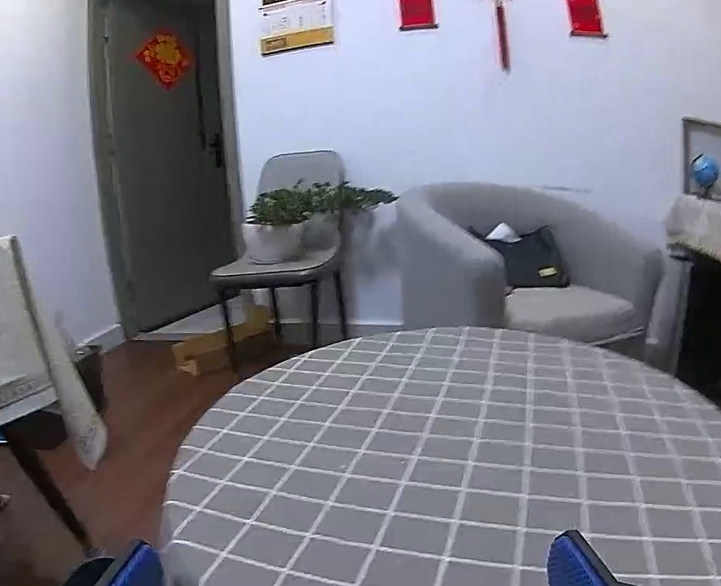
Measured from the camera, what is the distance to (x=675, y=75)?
1.416 metres

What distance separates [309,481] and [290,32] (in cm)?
194.6

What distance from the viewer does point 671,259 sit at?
1.471 m

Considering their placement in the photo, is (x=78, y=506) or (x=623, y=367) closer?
(x=623, y=367)

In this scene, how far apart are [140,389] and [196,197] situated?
1423 mm

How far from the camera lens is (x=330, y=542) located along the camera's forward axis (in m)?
0.250

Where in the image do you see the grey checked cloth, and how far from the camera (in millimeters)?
[465,467], 315 millimeters

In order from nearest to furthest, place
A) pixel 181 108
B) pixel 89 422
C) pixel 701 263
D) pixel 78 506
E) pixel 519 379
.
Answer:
pixel 519 379
pixel 89 422
pixel 78 506
pixel 701 263
pixel 181 108

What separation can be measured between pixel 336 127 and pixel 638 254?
120.1 centimetres

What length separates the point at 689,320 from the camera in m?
1.382

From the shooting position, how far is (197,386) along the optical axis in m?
1.760

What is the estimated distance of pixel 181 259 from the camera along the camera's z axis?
2750mm

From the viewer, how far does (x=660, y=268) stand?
1.221 meters

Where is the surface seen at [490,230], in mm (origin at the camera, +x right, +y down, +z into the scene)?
(441, -225, 1612)

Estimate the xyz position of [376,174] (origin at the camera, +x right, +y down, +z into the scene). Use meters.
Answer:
(0.063, -0.467, 1.857)

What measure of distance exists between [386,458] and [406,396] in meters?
0.102

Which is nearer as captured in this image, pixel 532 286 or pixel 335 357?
pixel 335 357

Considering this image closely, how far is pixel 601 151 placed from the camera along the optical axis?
1590mm
